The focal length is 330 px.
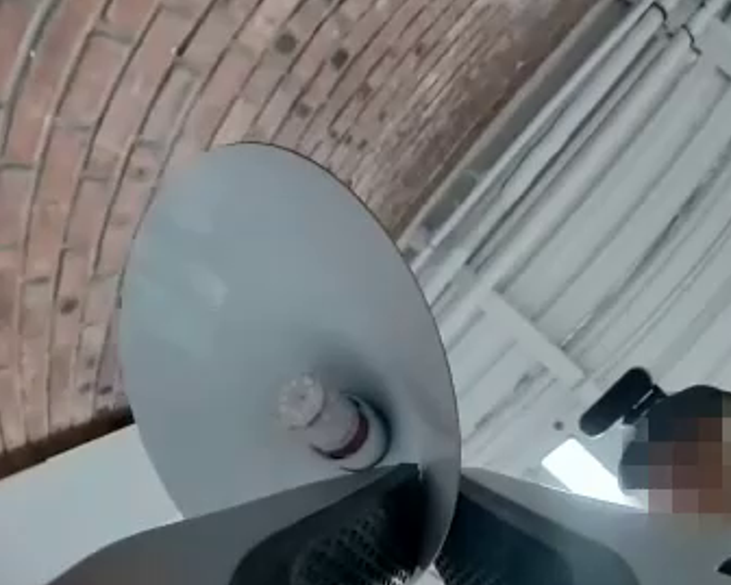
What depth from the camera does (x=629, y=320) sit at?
132.3 cm

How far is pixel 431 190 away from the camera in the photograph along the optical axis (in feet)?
4.34

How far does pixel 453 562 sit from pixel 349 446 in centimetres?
6.1

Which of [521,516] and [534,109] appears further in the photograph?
[534,109]

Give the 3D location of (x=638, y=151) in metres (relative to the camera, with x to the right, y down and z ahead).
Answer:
(1.341, -0.746, 1.244)

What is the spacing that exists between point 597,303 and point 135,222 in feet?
5.86

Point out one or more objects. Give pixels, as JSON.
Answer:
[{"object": "bulb", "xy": [327, 420]}]

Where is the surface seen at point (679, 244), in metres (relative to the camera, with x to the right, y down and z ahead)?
(1.545, -0.264, 1.187)

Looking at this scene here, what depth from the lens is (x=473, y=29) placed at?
27.36 inches

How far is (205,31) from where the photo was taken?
1.174 ft

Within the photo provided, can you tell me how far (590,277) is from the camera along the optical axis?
1.41 meters

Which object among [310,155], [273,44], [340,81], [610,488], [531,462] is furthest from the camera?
[531,462]

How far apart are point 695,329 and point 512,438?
1.17m

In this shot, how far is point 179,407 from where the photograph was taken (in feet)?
0.50

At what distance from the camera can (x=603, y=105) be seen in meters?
1.03

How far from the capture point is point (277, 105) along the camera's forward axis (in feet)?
1.75

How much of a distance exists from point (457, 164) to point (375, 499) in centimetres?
143.2

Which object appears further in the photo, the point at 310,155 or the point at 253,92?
the point at 310,155
